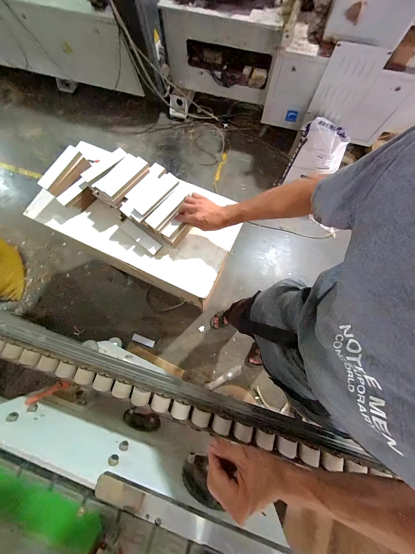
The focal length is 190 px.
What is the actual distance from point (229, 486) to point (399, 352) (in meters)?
0.282

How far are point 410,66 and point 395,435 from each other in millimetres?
2080

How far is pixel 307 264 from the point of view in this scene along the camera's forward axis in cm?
138.6

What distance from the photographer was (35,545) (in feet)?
0.819

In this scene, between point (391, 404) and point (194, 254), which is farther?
point (194, 254)

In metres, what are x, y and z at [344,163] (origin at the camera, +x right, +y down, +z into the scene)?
(1.208, -0.999, 1.694)

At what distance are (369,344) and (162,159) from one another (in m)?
1.854

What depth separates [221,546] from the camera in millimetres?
312

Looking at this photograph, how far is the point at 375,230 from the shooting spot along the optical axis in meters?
0.205

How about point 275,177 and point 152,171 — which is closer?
point 152,171

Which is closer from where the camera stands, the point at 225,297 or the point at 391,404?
the point at 391,404

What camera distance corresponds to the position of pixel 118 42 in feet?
4.326

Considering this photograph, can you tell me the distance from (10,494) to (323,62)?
2.130 m

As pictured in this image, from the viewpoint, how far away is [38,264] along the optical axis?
1.505 m

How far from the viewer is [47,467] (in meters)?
0.355

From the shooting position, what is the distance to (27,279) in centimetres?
147.0

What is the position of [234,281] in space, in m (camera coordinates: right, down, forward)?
(0.191, 0.032, 1.357)

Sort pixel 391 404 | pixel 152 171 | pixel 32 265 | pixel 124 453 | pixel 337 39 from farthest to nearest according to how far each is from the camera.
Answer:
pixel 32 265
pixel 337 39
pixel 152 171
pixel 124 453
pixel 391 404

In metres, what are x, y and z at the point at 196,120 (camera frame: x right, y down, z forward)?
(-0.097, -1.368, 1.687)

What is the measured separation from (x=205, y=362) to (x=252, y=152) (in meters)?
1.786

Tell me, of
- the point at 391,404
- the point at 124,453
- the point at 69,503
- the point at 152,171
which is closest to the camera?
the point at 391,404

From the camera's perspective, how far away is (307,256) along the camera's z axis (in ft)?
4.601

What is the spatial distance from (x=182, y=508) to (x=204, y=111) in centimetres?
228.1
